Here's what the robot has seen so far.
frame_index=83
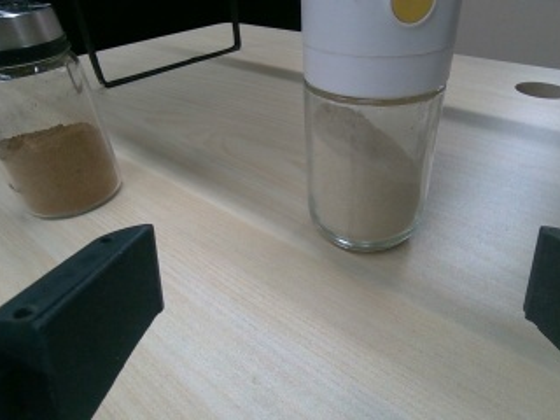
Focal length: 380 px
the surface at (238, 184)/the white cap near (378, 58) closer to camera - The white cap near (378, 58).
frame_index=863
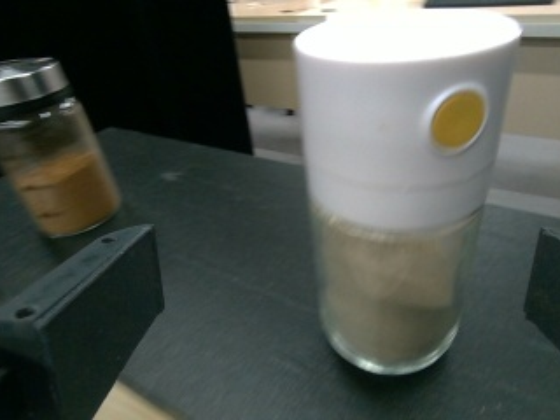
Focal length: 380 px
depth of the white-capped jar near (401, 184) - 0.128 metres.
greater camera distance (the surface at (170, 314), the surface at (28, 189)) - The surface at (28, 189).
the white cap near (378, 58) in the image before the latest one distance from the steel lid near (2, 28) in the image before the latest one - 0.173 metres.
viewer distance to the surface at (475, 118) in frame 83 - 0.340 metres.
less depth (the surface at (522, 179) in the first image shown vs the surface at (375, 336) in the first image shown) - The surface at (375, 336) in the first image shown.
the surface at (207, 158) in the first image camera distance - 0.299 metres.
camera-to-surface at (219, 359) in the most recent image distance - 0.210 metres.
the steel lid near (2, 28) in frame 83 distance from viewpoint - 0.184 metres.
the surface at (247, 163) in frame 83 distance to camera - 0.289 metres.
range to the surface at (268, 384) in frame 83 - 0.148 metres.
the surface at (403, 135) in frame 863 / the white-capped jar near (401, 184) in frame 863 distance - 0.018 metres.
